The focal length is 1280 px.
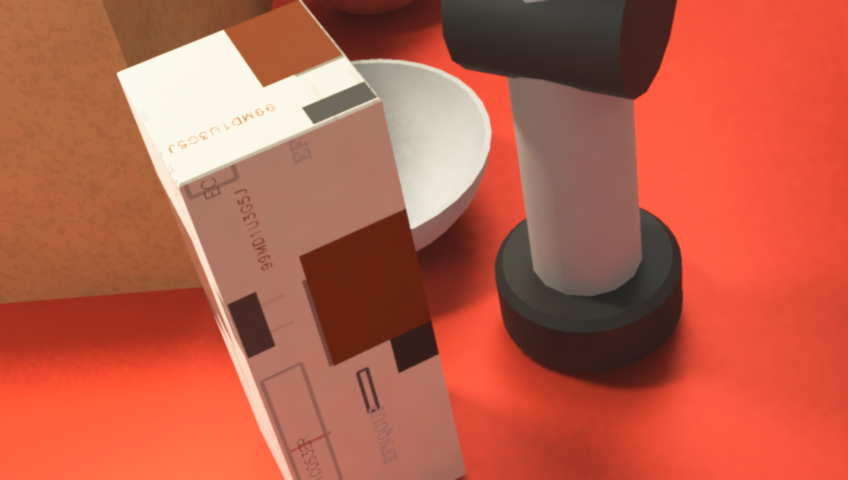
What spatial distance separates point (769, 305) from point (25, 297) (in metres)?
0.37

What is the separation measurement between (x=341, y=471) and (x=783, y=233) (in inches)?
9.91

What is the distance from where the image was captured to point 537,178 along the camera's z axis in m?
0.52

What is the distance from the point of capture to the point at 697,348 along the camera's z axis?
57.6 centimetres

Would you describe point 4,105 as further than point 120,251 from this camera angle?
No

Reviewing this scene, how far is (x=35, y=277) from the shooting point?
653 mm

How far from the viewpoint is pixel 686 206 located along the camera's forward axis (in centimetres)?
64.1

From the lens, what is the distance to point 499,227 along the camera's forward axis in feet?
2.14

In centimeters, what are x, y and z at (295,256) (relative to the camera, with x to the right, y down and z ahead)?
(-4.3, 0.6, 42.9)

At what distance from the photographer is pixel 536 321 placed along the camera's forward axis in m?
0.56

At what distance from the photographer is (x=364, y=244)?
0.44 m

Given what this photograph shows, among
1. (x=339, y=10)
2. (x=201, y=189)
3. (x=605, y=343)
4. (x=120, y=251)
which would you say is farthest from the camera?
(x=339, y=10)

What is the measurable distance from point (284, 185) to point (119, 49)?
177 millimetres

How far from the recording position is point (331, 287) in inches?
17.51

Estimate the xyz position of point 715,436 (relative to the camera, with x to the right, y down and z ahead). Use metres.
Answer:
(0.123, 0.083, 0.542)

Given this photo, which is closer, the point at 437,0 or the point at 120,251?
the point at 120,251

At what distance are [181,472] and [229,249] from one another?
19.3cm

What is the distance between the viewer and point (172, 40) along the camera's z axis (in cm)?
62.0

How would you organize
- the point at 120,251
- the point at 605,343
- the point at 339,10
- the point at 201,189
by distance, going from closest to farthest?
1. the point at 201,189
2. the point at 605,343
3. the point at 120,251
4. the point at 339,10

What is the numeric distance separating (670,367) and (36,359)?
0.31m

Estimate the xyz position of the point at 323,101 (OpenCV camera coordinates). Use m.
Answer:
(-0.032, -0.044, 0.408)

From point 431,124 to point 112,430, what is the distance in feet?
0.76
